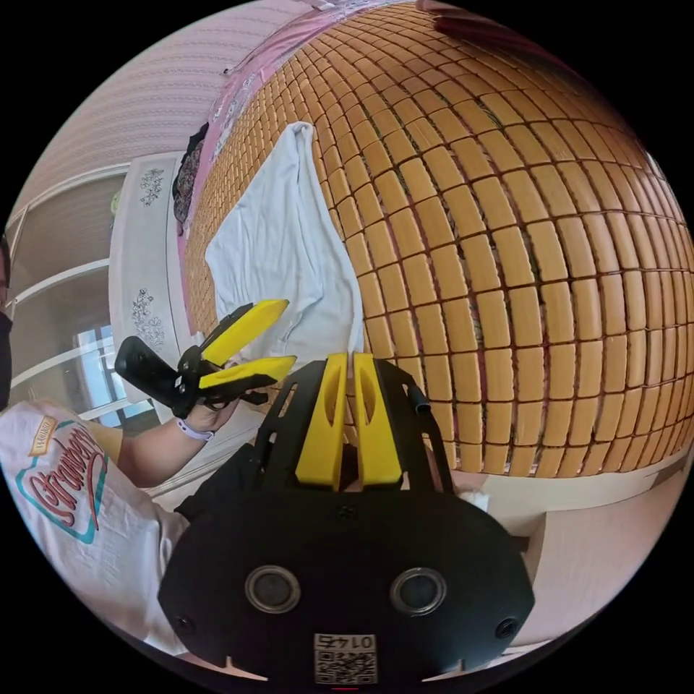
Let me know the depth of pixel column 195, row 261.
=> 23.9 inches
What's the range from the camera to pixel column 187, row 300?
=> 35.4 inches
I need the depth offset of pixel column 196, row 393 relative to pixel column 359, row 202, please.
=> 1.2 inches
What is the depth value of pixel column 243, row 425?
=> 53.8 inches
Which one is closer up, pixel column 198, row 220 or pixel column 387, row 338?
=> pixel column 387, row 338
